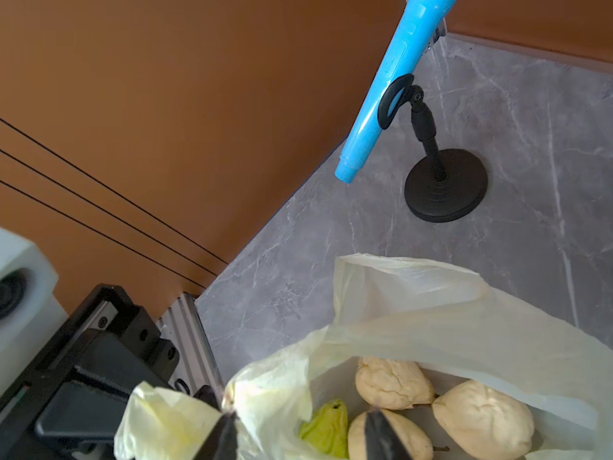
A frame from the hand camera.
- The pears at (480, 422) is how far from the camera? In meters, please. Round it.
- About 0.31 meters.
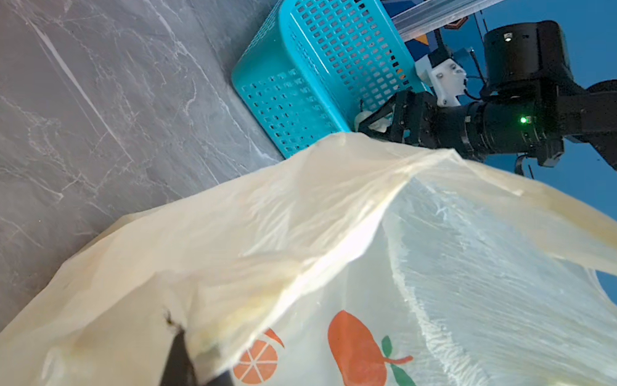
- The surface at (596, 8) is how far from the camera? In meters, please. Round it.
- About 0.77 meters.
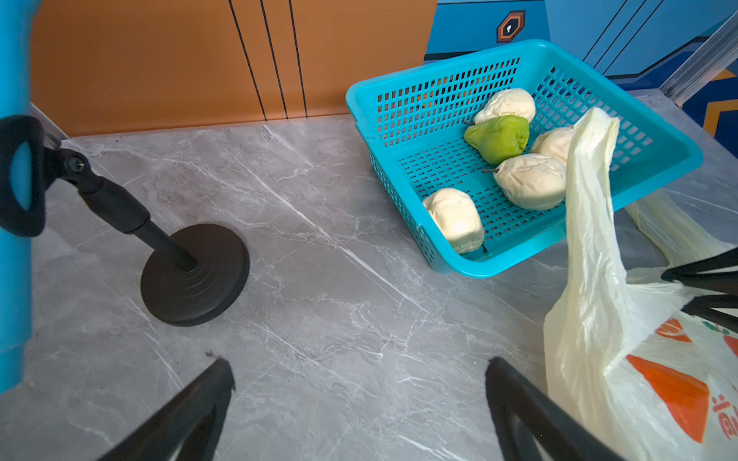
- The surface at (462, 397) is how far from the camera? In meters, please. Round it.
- About 0.26 meters.
